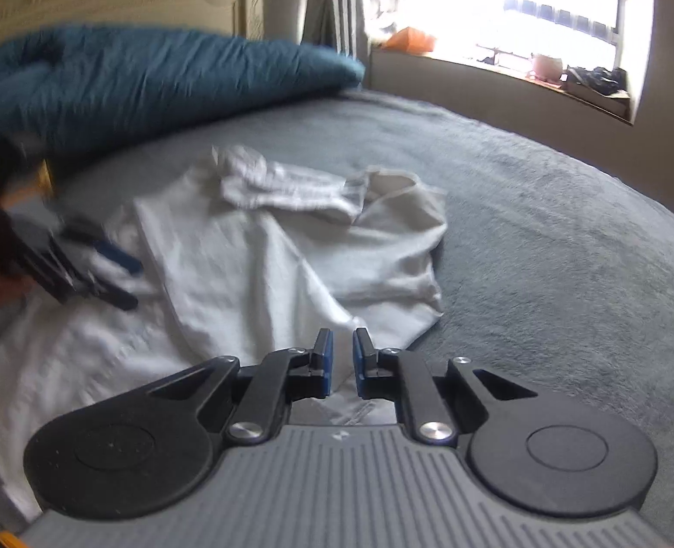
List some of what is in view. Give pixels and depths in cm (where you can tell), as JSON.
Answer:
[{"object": "teal duvet", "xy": [140, 79], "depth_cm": 54.6}, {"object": "window sill", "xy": [509, 73]}]

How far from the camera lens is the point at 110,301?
0.827ft

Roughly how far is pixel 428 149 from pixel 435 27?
1863 millimetres

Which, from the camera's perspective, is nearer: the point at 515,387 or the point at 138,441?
the point at 138,441

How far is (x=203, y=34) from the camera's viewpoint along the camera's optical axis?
70.8 centimetres

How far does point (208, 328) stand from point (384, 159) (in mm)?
407

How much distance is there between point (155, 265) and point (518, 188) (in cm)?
51.6

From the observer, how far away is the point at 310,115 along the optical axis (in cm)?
73.5

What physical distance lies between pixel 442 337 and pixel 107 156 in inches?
31.61

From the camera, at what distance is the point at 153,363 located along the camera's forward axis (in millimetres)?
213

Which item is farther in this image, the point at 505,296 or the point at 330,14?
the point at 330,14

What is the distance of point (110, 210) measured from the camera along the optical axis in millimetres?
404

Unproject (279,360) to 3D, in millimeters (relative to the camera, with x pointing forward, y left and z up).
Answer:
(91, 17, -25)

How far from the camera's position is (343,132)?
0.628m

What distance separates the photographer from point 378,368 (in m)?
0.098

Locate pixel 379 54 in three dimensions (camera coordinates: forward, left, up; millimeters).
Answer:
(1454, -226, 1193)

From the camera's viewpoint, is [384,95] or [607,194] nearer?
[607,194]

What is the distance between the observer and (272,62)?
743mm
